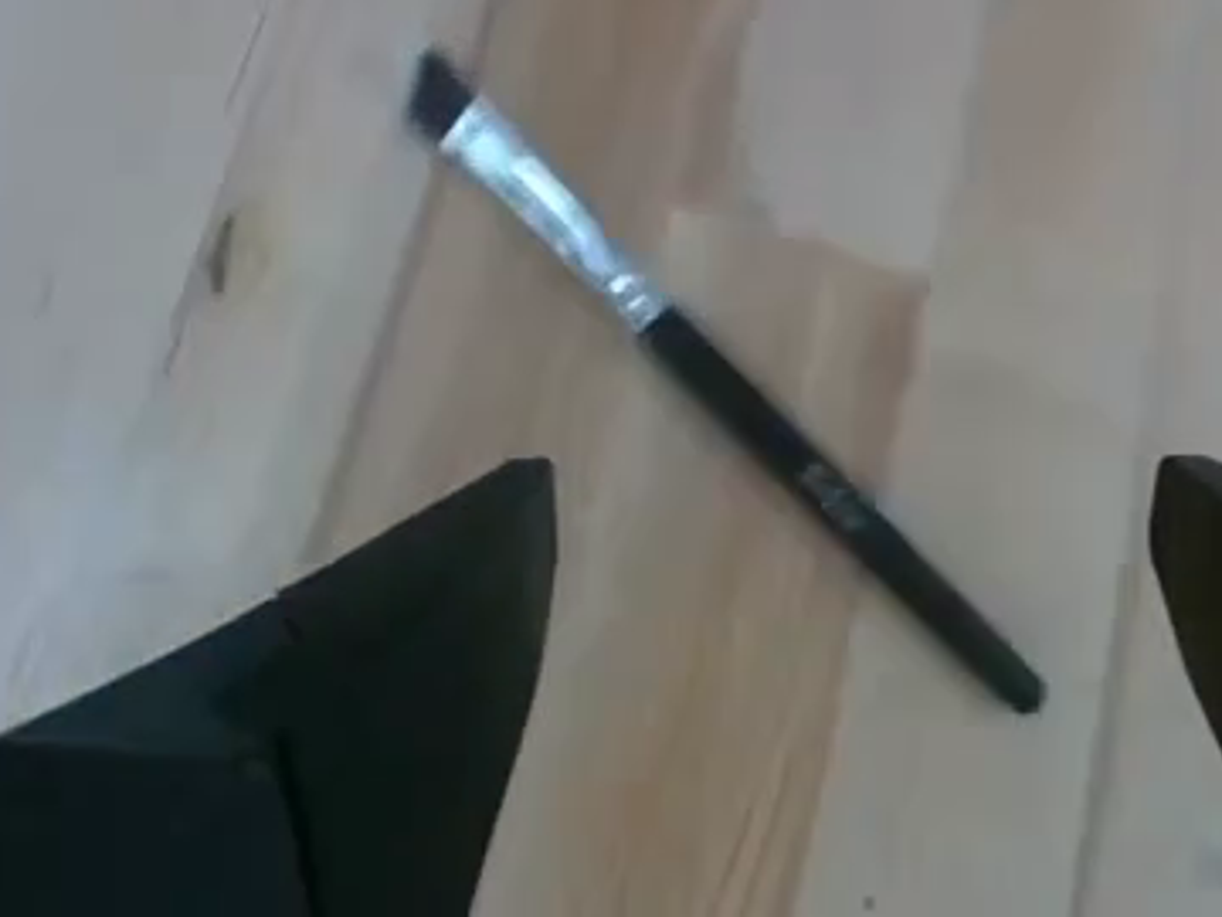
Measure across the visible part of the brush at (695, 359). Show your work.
Real size ≈ 12.9 cm
Endpoints: (418, 82), (1040, 704)
Apparent size = √((1040 − 418)² + (704 − 82)²) = 880 px
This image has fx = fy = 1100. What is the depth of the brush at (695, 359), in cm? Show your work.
Depth = focal length × real size ÷ apparent size = 1100 × 12.9 ÷ 880 = 16.1 cm
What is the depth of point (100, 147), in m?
0.145
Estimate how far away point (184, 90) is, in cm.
15.0
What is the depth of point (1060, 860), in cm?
16.5
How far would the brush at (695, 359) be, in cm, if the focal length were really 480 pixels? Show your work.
Depth = focal length × real size ÷ apparent size = 480 × 12.9 ÷ 880 = 7.0 cm
